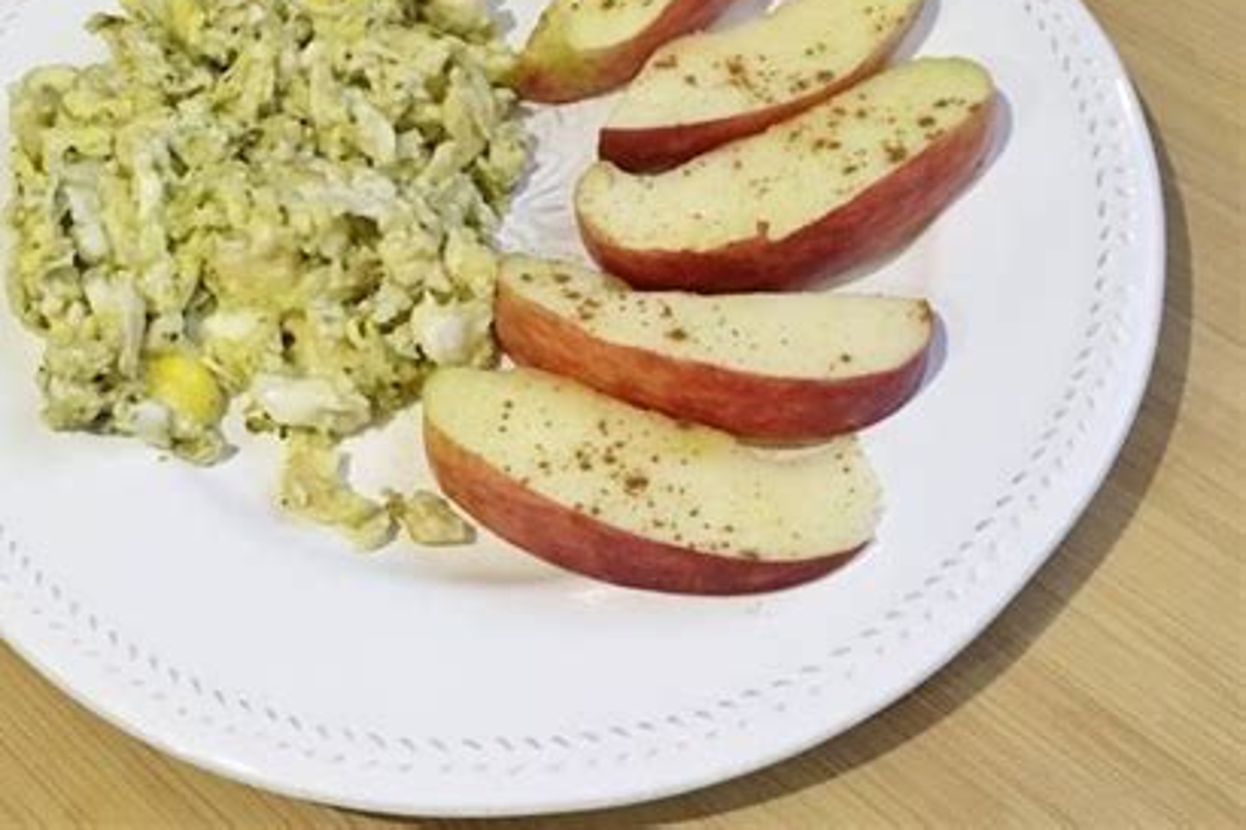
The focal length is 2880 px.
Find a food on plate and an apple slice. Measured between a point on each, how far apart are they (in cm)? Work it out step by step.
Food on plate: at (268, 180), depth ≈ 51.4 cm
Apple slice: at (642, 487), depth ≈ 47.4 cm
Difference across the image ≈ 8.3 cm
Depth difference = 51.4 − 47.4 = 4.0 cm
Total distance = √(difference across the image² + depth difference²) = √(8.3² + 4.0²) = 9.2 cm
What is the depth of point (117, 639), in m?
0.47
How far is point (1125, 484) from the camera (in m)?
0.50
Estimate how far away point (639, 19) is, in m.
0.55
